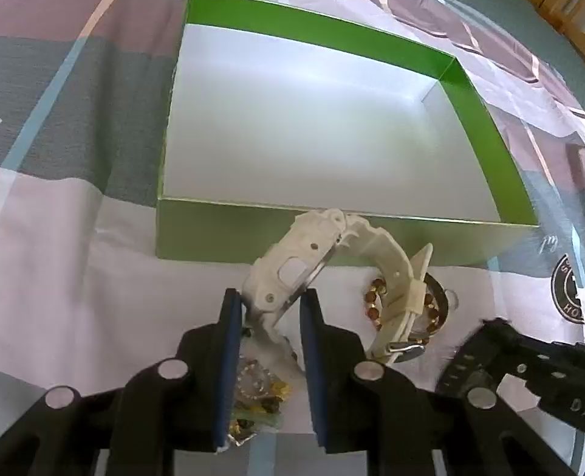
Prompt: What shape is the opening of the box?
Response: Rectangular.

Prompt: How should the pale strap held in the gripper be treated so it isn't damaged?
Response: Grip it gently, without bending it sharply.

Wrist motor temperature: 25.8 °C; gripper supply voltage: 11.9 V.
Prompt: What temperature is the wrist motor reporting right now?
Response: The wrist motor is reporting 25.8 °C.

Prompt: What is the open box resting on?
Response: A striped cloth.

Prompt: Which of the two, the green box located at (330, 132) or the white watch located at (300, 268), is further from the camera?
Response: green box

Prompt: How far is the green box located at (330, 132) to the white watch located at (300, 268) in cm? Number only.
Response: 22.7

